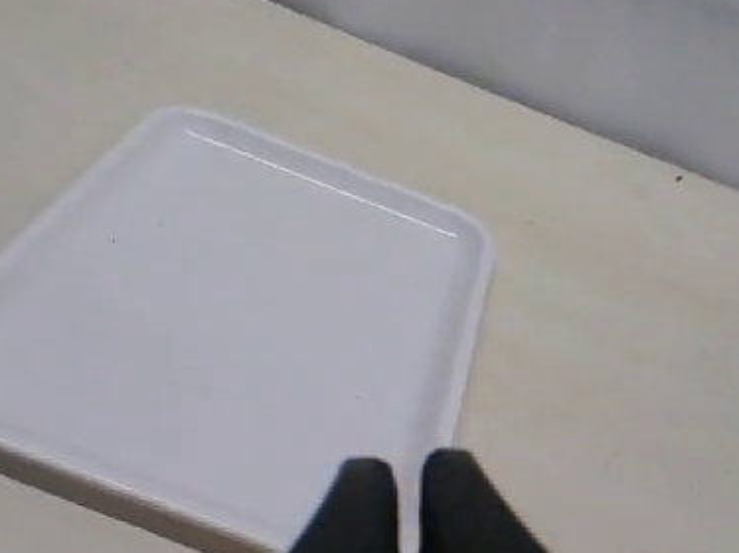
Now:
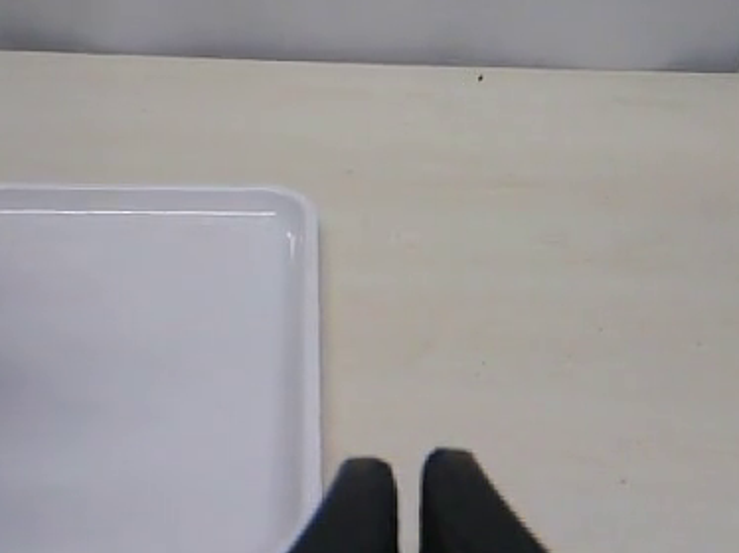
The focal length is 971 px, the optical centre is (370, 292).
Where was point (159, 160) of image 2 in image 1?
[360, 145]
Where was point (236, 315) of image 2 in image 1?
[392, 315]
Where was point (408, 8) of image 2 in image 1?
[635, 90]
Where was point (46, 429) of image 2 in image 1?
[196, 353]
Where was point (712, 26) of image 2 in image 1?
out of view
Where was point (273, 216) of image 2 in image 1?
[451, 236]
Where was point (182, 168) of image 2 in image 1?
[379, 161]
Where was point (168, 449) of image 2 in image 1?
[300, 416]
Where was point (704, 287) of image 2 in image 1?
out of view
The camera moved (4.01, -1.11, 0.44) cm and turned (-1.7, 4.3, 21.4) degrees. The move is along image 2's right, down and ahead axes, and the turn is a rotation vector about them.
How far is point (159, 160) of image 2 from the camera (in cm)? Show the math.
In image 1: (360, 145)
Lens distortion: small
Corrected for the turn = (360, 145) rotated by (1.7, -4.3, -21.4) degrees = (229, 143)
Disparity in x = 229 - 159 = 70 px
Pixels from centre = 229 - 370 = -141 px
Depth = (focal length · move right - pixels from centre · move ahead) / disparity = (971 · 4.01 - (-141) · 0.44) / 70 = (3893.71 - (-62.04)) / 70 = 3955.75 / 70 = 56.5 cm
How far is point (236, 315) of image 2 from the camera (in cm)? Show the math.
In image 1: (392, 315)
Lens distortion: small
Corrected for the turn = (392, 315) rotated by (1.7, -4.3, -21.4) degrees = (322, 291)
Disparity in x = 322 - 236 = 86 px
Pixels from centre = 322 - 370 = -48 px
Depth = (focal length · move right - pixels from centre · move ahead) / disparity = (971 · 4.01 - (-48) · 0.44) / 86 = (3893.71 - (-21.12)) / 86 = 3914.83 / 86 = 45.5 cm
